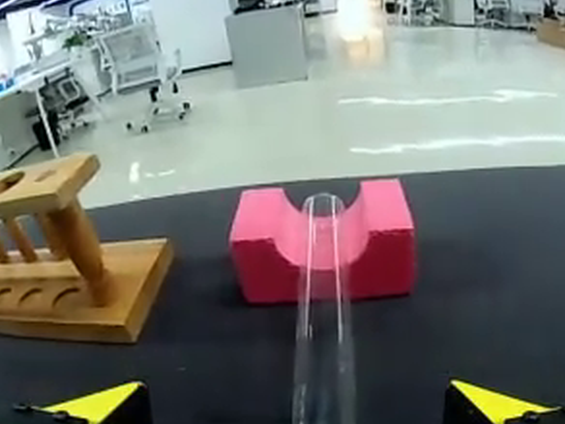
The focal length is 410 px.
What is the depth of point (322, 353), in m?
0.162
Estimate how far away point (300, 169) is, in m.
2.167
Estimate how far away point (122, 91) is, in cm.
294.9
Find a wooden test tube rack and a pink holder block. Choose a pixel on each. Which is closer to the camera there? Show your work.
Wooden test tube rack: pixel (22, 250), depth ≈ 22.1 cm
Pink holder block: pixel (267, 260), depth ≈ 17.9 cm
Depths: 17.9 < 22.1
Answer: pink holder block
